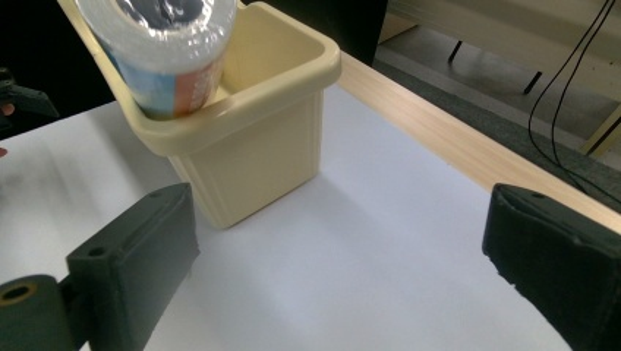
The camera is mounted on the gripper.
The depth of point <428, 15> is 4.7 ft.
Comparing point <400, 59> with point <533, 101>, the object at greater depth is point <400, 59>.
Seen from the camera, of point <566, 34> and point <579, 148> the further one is point <579, 148>.
